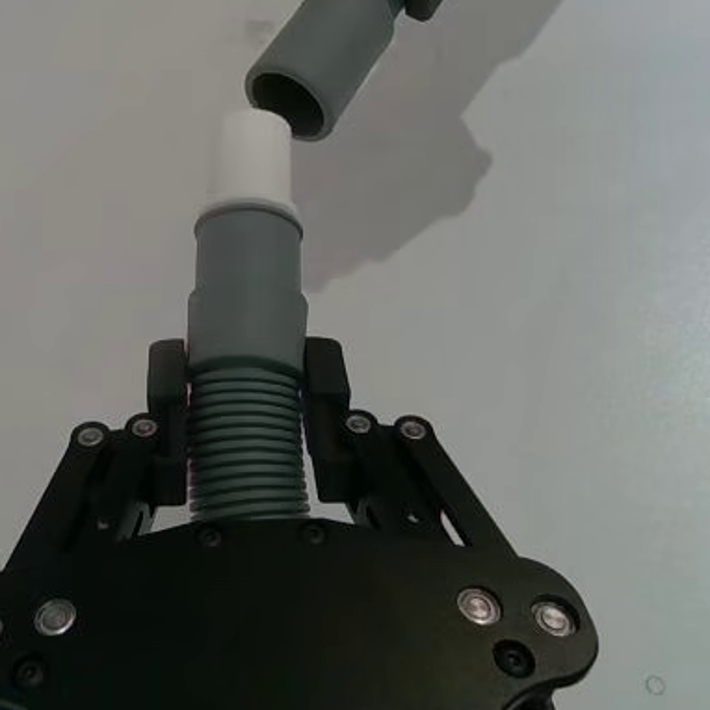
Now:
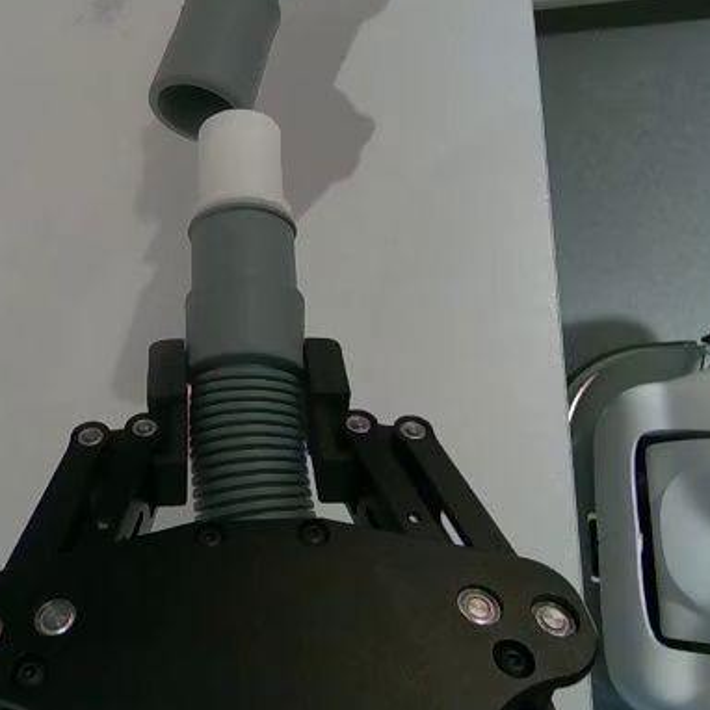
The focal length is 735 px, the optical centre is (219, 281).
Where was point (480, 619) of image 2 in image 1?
on the gripper
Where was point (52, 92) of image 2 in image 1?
[197, 110]
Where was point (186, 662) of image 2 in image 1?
on the gripper
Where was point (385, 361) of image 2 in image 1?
[539, 418]
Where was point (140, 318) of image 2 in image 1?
hidden
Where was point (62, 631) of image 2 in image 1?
on the gripper
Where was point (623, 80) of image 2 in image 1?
out of view
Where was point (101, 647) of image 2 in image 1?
on the gripper
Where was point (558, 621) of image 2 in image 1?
on the gripper
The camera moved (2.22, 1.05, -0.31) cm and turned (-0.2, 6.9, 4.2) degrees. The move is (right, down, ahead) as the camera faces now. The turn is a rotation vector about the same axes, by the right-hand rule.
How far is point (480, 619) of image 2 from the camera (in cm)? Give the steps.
Match in image 1: it moves with the camera, so can't triangulate
Depth by eye ≈ 10.1 cm
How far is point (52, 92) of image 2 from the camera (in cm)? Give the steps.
Match in image 1: (197, 110)
Lens distortion: small
With the camera's turn undone = (197, 110) rotated by (0.2, -6.9, -4.2) degrees = (95, 111)
Disparity in x = 95 - 52 = 43 px
Pixels from centre = 95 - 219 = -124 px
Depth = (focal length * move right - pixels from centre * move ahead) / disparity = (735 * 2.22 - (-124) * (-0.31)) / 43 = (1631.7 - 38.44) / 43 = 1593.26 / 43 = 37.1 cm
